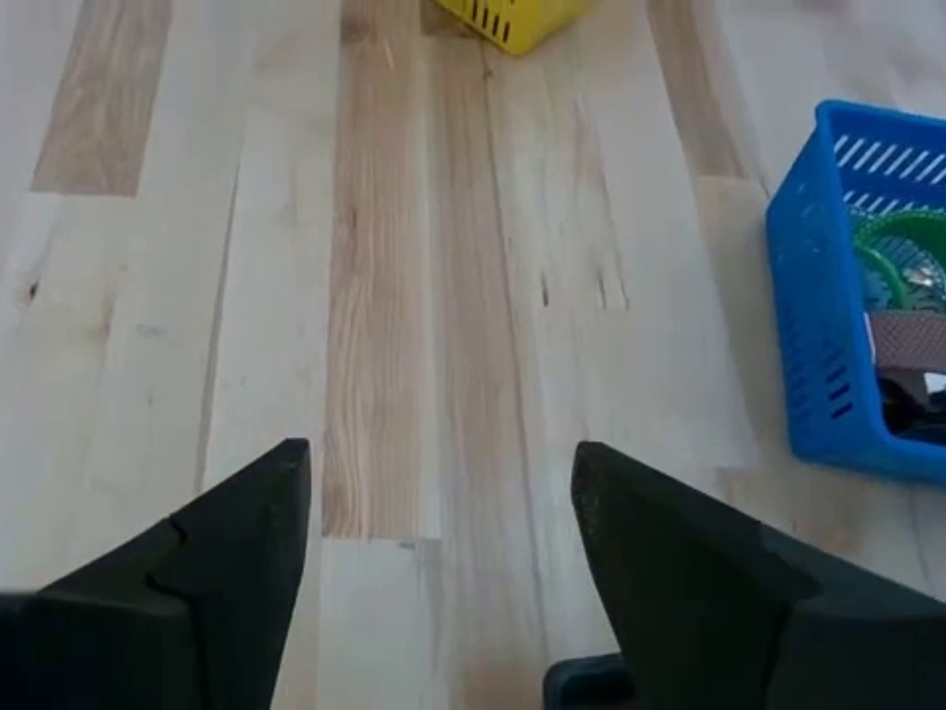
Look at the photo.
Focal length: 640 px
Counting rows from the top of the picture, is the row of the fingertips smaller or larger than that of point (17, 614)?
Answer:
The row number is smaller for the fingertips.
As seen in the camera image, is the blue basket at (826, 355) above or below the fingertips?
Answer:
The blue basket at (826, 355) appears above the fingertips in the camera image.
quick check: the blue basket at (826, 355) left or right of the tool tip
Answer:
Right, as far as I can tell.
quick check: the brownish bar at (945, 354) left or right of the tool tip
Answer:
Right, as far as I can tell.
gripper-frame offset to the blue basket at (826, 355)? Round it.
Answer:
Shift 6 in right, 1 in down and 5 in forward.
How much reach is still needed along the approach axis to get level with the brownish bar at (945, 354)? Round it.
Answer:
It's 4 in.
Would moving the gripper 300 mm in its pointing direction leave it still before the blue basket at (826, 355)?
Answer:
No.
